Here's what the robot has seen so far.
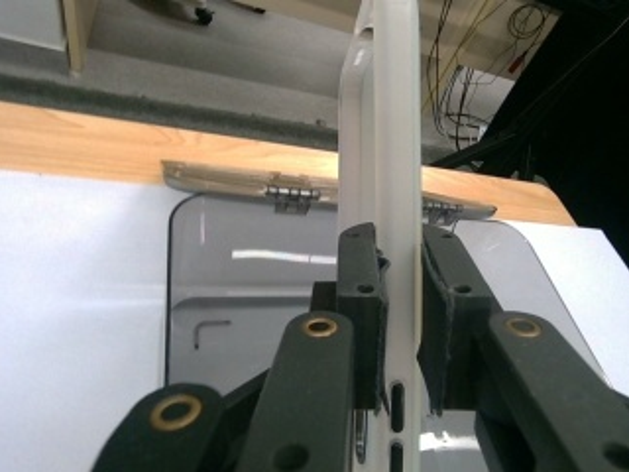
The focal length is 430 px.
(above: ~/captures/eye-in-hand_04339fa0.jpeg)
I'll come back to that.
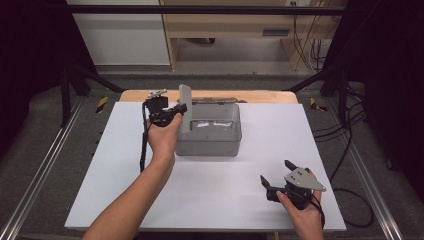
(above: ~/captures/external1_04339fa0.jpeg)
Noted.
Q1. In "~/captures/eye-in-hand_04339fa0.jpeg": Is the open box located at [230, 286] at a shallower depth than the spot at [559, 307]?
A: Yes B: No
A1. A

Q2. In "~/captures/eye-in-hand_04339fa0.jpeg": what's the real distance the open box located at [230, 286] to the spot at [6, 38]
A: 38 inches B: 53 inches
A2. B

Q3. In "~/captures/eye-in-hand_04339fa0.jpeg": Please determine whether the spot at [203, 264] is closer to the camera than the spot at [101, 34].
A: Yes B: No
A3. A

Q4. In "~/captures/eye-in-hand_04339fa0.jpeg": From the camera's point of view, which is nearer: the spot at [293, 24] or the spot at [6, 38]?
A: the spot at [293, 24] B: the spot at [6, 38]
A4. B

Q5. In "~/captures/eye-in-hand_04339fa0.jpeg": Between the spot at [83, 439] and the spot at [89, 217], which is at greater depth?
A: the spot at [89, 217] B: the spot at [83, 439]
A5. A

